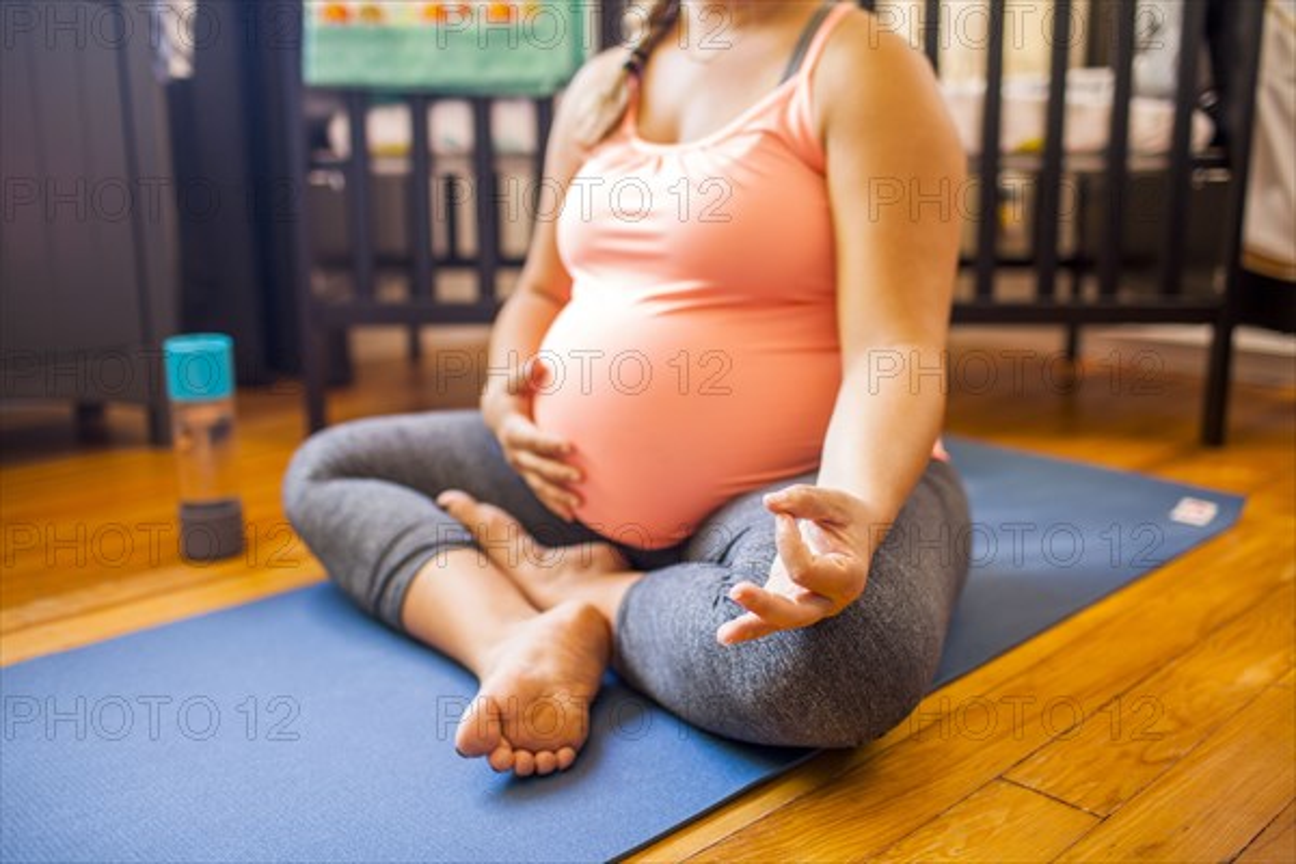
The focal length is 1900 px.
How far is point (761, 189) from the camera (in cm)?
175.2
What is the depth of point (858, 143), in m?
1.709
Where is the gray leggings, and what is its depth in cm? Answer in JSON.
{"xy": [679, 586], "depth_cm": 166.7}
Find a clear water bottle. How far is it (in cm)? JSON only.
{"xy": [204, 443], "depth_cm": 221.3}
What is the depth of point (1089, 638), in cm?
188.2
